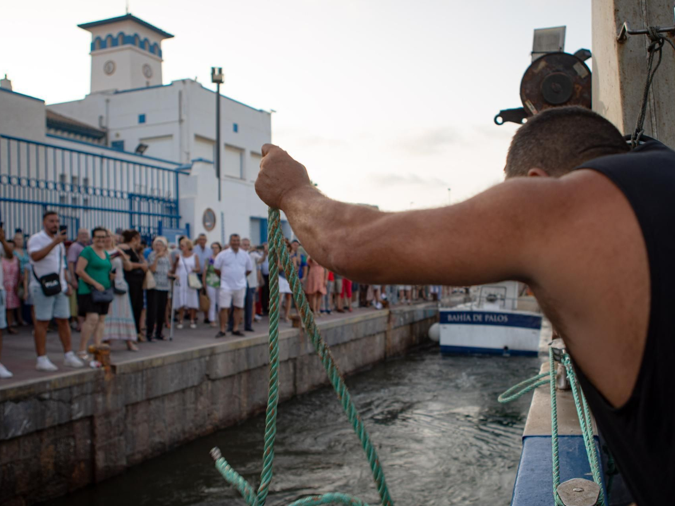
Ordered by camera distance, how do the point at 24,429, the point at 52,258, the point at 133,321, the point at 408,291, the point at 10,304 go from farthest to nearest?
the point at 408,291 > the point at 10,304 > the point at 133,321 > the point at 52,258 > the point at 24,429

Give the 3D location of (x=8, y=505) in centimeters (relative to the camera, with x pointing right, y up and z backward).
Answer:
(-307, -236, -577)

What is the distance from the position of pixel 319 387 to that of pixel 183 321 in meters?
3.17

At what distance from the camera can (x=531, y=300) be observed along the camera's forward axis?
20.0 m

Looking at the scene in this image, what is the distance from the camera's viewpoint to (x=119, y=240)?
1175cm

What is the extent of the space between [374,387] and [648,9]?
1073cm

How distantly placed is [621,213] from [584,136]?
0.43 metres

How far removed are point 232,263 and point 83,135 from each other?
17386 mm

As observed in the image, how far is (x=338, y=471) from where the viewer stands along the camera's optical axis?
7412 mm

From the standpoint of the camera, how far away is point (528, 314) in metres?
15.8

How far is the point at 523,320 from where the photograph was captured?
15.8 metres

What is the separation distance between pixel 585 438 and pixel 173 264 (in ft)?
32.0

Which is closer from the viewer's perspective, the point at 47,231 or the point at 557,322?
the point at 557,322

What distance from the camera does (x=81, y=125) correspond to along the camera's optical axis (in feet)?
82.5

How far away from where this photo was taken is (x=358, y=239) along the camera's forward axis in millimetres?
1241

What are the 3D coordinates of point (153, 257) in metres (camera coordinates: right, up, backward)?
(-2.95, -0.08, -9.92)

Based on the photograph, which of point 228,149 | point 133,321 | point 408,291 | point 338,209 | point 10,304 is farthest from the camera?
point 228,149

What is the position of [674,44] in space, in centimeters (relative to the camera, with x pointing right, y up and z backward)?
(175, 108, -309)

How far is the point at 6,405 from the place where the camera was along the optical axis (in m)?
5.81

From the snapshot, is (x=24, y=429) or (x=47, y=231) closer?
(x=24, y=429)

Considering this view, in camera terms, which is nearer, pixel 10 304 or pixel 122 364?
pixel 122 364

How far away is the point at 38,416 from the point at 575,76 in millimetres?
5896

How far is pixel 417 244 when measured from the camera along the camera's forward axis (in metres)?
1.16
